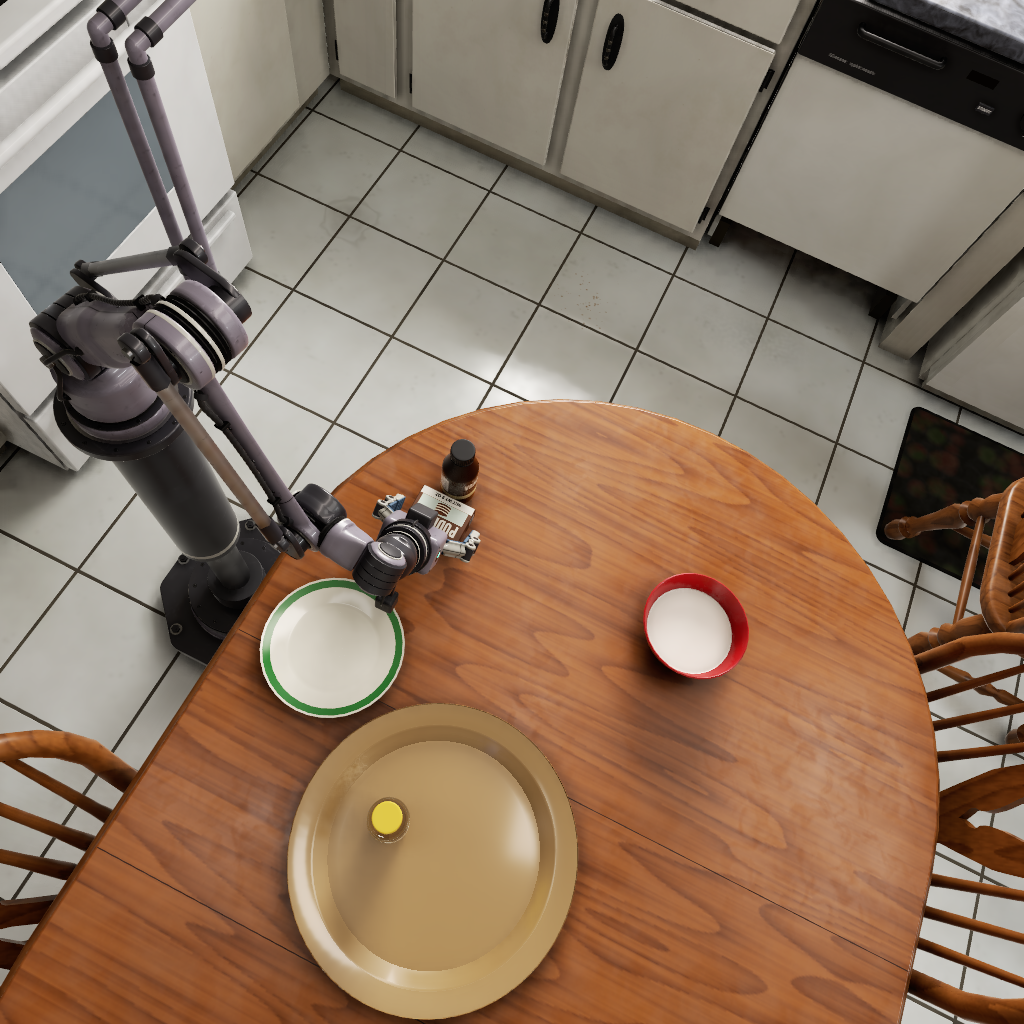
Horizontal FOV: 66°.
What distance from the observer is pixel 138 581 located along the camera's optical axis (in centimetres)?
183.2

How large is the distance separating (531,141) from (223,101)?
0.835 m

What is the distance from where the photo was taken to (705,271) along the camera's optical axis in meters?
2.407

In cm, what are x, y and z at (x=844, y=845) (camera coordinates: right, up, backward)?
(44.3, -44.5, -105.3)

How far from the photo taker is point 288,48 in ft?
6.981

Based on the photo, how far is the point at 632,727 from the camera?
1080mm

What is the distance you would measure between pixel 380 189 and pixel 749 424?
51.04 inches

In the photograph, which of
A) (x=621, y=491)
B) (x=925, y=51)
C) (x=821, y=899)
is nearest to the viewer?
(x=821, y=899)

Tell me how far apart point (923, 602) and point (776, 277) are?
1061mm

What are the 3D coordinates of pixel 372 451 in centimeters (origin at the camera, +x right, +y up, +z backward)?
(-35.9, 15.6, -203.4)

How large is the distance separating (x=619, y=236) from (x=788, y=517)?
1.461m

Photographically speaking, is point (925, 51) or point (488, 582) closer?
point (488, 582)

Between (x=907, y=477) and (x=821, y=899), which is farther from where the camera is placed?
(x=907, y=477)

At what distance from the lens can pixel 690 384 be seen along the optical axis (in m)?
2.237

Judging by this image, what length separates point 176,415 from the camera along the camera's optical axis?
670 millimetres

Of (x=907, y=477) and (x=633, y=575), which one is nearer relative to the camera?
(x=633, y=575)

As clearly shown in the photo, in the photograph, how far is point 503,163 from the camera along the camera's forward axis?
247.9 cm

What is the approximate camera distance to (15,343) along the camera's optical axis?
4.934ft

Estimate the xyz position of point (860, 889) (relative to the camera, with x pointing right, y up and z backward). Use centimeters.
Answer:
(45.6, -49.4, -103.3)

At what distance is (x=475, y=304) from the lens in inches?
88.77

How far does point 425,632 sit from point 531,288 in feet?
4.814

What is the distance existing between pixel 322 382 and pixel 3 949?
1424 mm

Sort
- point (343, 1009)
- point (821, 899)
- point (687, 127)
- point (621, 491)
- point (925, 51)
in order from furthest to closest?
1. point (687, 127)
2. point (925, 51)
3. point (621, 491)
4. point (821, 899)
5. point (343, 1009)
